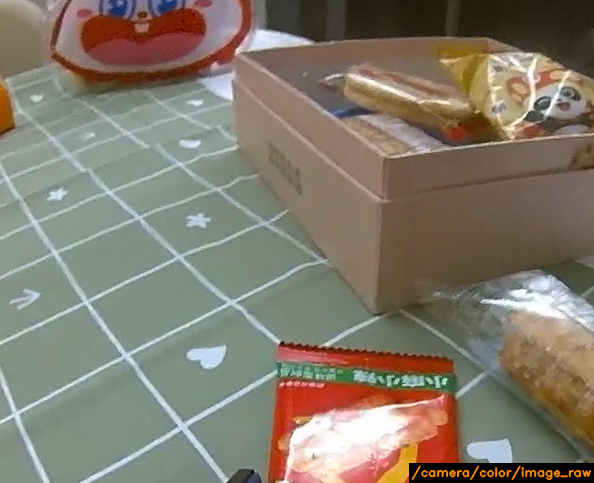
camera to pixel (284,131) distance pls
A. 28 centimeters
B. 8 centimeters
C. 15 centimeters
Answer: A
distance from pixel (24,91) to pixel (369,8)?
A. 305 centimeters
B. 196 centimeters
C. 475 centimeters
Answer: B
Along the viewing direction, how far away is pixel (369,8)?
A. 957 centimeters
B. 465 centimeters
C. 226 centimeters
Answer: C
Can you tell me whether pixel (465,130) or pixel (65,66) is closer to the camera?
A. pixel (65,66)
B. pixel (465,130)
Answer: B
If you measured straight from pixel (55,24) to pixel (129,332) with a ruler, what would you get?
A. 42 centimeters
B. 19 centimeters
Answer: A
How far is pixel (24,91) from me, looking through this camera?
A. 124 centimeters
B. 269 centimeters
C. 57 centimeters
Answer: C
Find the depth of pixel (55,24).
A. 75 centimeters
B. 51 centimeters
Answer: B
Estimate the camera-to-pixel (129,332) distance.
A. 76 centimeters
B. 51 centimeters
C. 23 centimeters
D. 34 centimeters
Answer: C
